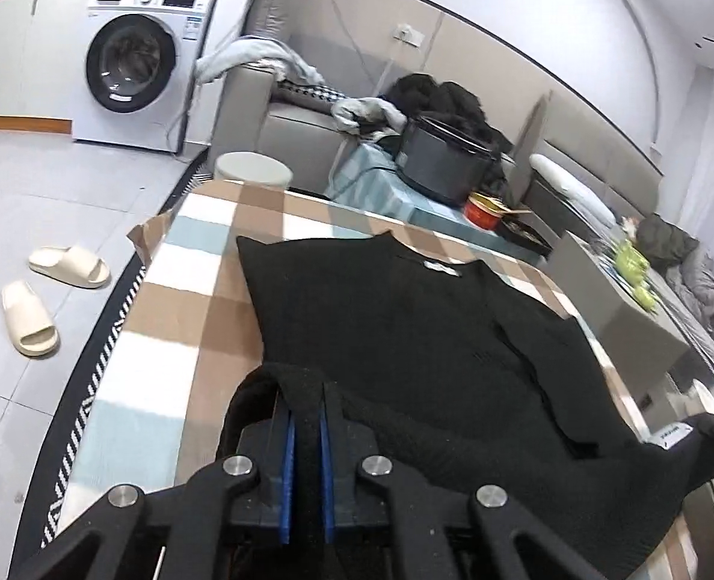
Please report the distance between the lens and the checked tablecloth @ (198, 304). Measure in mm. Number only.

336

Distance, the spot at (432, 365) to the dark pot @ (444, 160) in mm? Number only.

985

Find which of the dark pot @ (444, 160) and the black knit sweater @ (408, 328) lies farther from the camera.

dark pot

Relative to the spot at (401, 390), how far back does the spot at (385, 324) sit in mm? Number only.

64

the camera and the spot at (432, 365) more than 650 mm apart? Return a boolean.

False

